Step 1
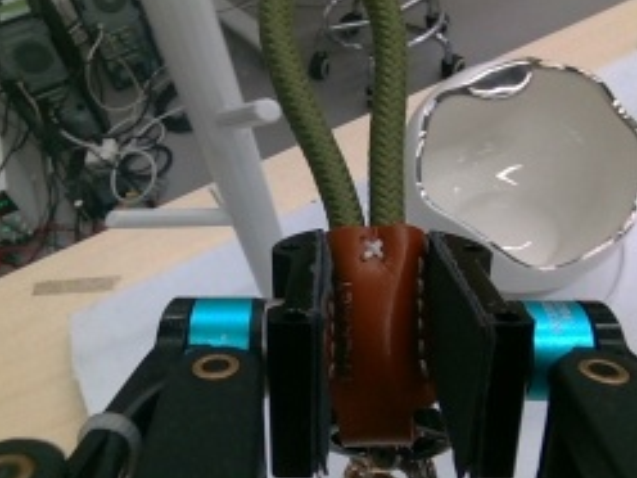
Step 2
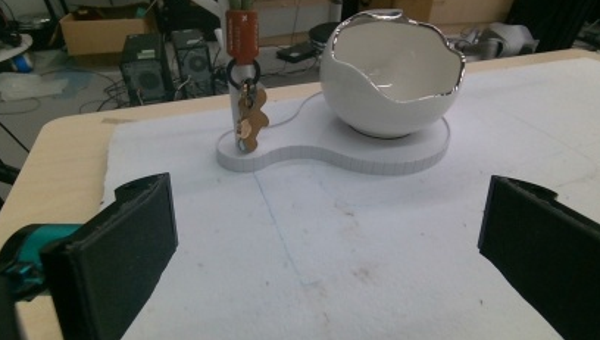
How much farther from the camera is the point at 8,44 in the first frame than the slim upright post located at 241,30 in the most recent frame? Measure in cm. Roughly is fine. 106
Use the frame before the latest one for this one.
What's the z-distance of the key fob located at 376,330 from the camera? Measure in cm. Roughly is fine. 9
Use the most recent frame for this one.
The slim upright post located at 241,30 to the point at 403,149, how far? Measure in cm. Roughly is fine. 18
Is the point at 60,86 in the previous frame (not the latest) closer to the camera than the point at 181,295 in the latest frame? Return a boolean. False
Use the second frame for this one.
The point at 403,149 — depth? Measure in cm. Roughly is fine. 31
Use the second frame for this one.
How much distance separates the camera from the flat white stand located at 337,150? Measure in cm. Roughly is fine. 31
